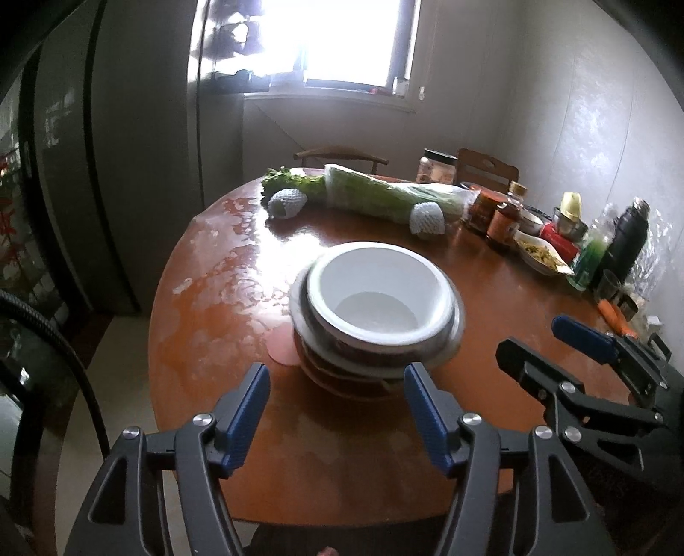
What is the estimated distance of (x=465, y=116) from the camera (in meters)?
1.128

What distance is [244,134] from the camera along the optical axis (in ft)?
3.745

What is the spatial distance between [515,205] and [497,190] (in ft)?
3.443

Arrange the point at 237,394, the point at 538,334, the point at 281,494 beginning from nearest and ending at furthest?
the point at 237,394, the point at 281,494, the point at 538,334

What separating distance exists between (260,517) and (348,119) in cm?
152.3

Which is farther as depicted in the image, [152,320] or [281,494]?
[152,320]

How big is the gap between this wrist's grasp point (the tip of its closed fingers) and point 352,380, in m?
0.065

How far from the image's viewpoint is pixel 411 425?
20.0 centimetres

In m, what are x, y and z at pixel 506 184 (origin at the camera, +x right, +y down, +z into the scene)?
(0.969, -0.667, 1.195)

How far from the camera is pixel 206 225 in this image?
0.406m

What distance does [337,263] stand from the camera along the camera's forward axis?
219 mm

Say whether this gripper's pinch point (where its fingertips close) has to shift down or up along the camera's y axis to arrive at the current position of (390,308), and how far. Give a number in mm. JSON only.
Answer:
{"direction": "up", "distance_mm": 26}

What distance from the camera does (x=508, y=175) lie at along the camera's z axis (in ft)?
3.784

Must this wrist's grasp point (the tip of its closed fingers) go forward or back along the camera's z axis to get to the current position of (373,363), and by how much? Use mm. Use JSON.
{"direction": "forward", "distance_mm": 39}

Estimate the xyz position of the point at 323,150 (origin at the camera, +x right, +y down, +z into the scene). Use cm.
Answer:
(-8.3, -76.9, 120.9)

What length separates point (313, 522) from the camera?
13.2cm

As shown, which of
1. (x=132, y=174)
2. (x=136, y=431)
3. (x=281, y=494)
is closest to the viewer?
(x=136, y=431)

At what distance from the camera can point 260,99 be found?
103.4cm

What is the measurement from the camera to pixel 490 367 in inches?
10.03

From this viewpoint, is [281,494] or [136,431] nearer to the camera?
[136,431]

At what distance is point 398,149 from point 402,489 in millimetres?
1524

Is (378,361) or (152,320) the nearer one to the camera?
(378,361)

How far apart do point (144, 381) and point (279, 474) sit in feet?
3.569

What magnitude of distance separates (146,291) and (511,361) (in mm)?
1332

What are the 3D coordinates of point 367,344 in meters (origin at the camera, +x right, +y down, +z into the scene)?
(0.017, 0.028, 0.160)

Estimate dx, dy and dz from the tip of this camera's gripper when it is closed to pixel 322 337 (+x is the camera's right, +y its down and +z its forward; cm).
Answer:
(-1.2, -0.8, 4.8)

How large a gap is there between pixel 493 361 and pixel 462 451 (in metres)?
0.245
